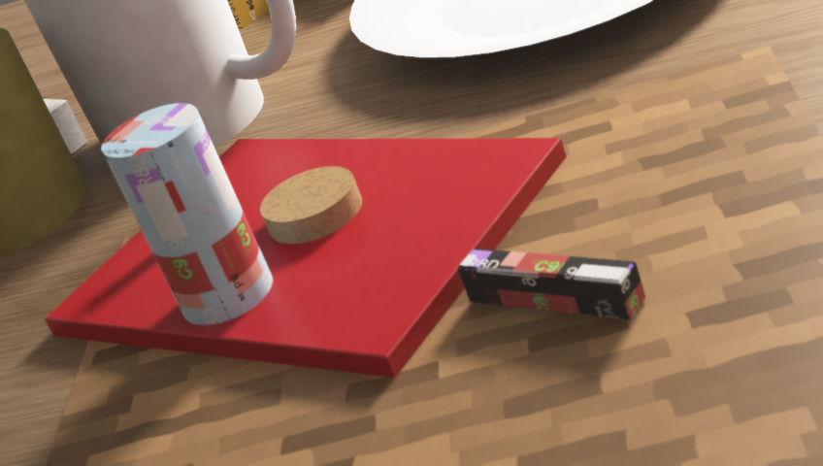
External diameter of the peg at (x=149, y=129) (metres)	0.032 m
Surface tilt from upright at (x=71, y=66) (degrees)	2 deg
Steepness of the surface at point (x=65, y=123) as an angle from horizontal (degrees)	90 deg
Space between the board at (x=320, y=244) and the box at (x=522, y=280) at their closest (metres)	0.006 m
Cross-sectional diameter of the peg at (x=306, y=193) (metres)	0.035 m
